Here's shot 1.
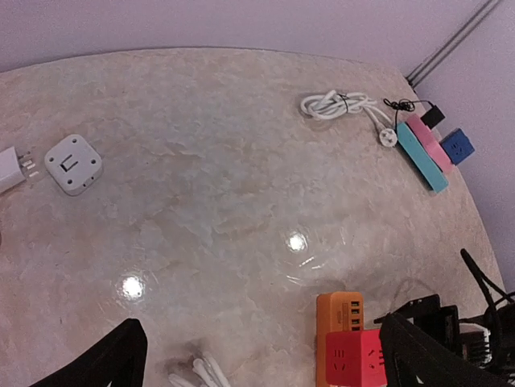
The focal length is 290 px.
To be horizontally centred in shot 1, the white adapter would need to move right.
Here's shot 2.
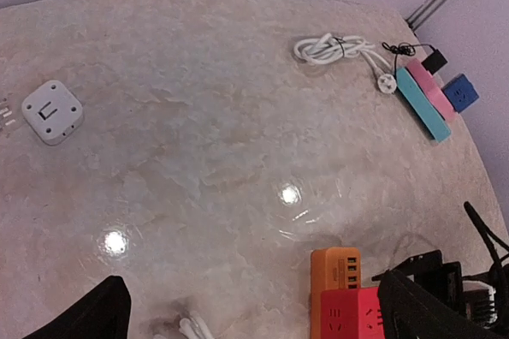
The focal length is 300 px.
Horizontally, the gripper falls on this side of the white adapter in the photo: right
